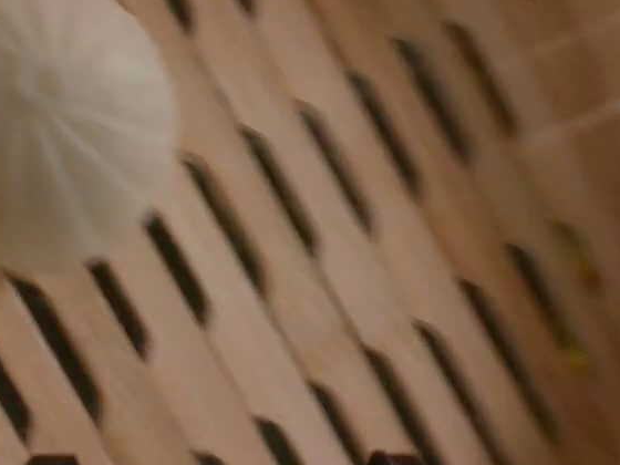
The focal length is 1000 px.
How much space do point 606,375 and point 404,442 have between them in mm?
50

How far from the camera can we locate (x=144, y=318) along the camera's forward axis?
19.0 centimetres

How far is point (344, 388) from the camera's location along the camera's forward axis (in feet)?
0.675

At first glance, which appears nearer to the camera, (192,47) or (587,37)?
(192,47)

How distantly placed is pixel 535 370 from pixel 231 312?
71 mm

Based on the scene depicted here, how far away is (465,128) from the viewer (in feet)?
0.729

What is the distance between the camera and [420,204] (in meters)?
0.214

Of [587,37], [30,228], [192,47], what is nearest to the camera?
[30,228]

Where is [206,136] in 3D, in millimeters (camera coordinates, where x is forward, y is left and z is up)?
(197, 20, 19)

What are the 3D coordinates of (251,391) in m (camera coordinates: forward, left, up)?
(0.196, 0.011, -0.031)

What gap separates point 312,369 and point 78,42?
79 mm

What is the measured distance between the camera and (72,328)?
7.34 inches

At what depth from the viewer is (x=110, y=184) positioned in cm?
18.1

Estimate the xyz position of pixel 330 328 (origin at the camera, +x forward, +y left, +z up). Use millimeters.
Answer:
(204, -4, -19)

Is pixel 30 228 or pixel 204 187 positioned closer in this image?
pixel 30 228

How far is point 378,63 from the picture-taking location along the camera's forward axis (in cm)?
21.4

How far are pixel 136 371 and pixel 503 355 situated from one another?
0.270ft

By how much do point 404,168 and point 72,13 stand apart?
79 mm

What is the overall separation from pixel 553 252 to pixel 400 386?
0.046 m

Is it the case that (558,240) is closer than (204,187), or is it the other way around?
(204,187)

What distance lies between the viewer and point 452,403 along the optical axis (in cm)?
21.3

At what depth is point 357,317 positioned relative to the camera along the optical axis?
205 millimetres

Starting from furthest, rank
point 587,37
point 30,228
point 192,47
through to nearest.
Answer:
point 587,37
point 192,47
point 30,228
